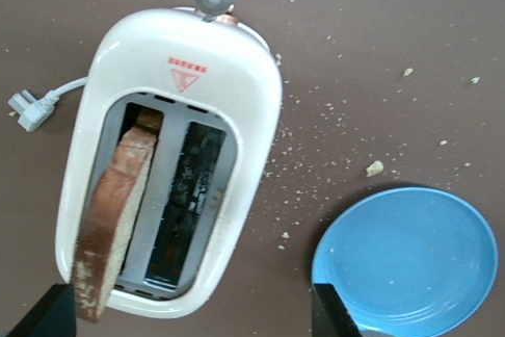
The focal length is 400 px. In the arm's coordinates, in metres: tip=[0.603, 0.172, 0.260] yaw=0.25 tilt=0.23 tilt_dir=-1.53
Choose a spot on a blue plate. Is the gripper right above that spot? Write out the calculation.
Blue plate: pixel (407, 257)
Where the gripper would land: (213, 180)
Offset right in the picture ≈ 0.206 m
Offset up in the picture ≈ -0.162 m
Picture right, in the arm's axes = (cos(yaw), sin(yaw)) = (cos(0.25), sin(0.25)) = (0.969, 0.247)
Picture up, in the arm's axes = (-sin(yaw), cos(yaw)) = (-0.247, 0.969)
Move = offset right × picture right + offset up × picture up = 0.206 × (0.969, 0.247) + (-0.162) × (-0.247, 0.969) = (0.240, -0.106) m
Target = tip + move = (0.603, 0.172) + (0.240, -0.106) = (0.843, 0.066) m
Length of the move = √(0.240² + (-0.106)²) = 0.262 m
Lined up (within 0.02 m)? 0.262 ≥ 0.02, so no
